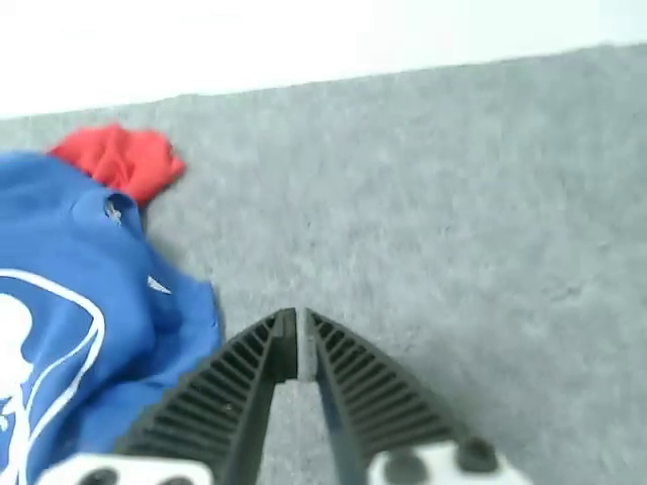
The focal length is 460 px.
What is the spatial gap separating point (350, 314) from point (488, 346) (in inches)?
3.07

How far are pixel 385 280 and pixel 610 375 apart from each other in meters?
0.127

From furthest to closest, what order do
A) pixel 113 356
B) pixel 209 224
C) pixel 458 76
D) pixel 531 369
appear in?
pixel 458 76 > pixel 209 224 > pixel 531 369 > pixel 113 356

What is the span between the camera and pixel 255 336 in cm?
11.8

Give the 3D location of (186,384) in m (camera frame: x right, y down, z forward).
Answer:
(-0.029, 0.030, 0.097)

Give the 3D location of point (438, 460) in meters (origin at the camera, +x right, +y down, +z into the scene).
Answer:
(0.019, 0.035, 0.074)

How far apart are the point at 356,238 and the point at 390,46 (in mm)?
243

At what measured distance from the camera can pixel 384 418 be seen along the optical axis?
88 mm

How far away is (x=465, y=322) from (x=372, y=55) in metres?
0.307

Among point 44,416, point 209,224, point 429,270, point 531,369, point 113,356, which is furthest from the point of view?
point 209,224

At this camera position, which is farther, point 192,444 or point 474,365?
point 474,365

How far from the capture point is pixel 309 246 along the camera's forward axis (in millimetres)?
310

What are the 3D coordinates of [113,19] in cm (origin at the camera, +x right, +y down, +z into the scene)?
(-18.9, -20.3, 41.6)

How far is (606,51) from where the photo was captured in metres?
0.451

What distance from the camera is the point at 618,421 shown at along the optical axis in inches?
8.53

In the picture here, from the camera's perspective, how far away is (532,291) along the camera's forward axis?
27.0 centimetres

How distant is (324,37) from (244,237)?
238 mm

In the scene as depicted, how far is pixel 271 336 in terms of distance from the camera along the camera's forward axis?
118mm

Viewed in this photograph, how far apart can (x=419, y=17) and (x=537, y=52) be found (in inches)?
5.06

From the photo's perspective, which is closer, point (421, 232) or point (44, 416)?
point (44, 416)

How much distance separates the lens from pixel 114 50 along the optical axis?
0.435m

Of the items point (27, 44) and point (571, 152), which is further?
point (27, 44)

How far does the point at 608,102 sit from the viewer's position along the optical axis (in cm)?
39.2
